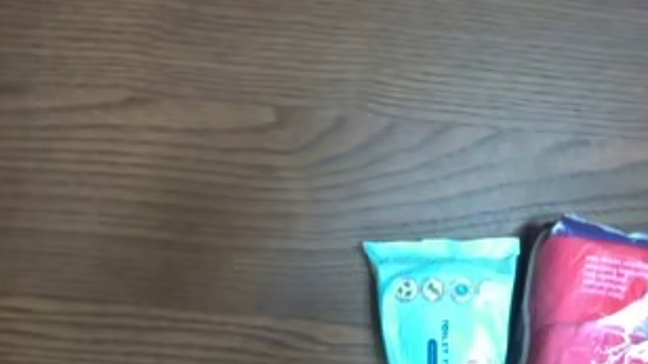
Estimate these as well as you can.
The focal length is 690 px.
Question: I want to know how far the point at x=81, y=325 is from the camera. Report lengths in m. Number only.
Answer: 0.400

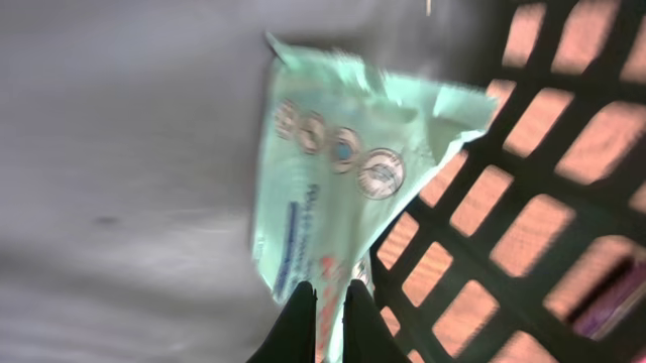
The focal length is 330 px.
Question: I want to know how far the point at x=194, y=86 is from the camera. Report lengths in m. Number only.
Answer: 0.149

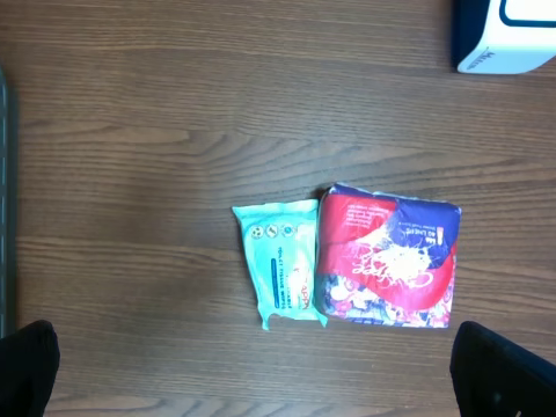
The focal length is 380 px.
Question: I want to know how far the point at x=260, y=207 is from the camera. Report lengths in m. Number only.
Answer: 0.396

